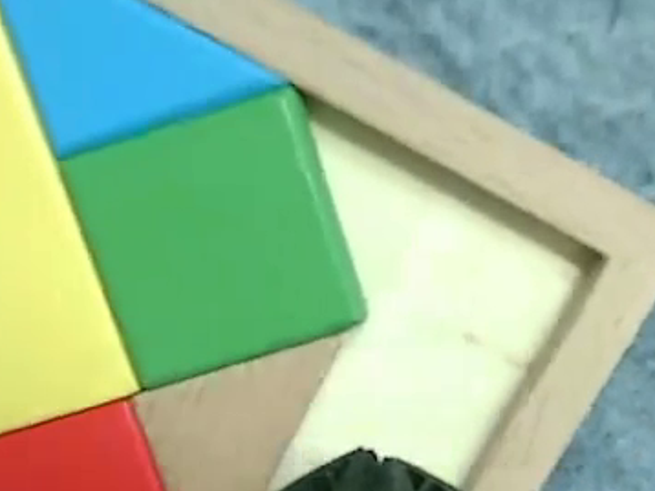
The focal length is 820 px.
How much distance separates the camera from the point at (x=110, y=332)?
The distance between the lens and the point at (x=110, y=332) is 12.9 cm.

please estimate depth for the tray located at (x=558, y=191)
From where the picture was taken, the tray located at (x=558, y=191) is about 11.9 cm away.

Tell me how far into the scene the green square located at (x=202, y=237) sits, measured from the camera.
The green square located at (x=202, y=237) appears at a camera distance of 12.5 cm.

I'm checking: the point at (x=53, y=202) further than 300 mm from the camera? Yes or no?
No

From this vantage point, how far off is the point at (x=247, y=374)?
The depth of the point at (x=247, y=374) is 12.6 cm.

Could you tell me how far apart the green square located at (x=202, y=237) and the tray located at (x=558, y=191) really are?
Measured point to point, the green square located at (x=202, y=237) and the tray located at (x=558, y=191) are 5.3 cm apart.

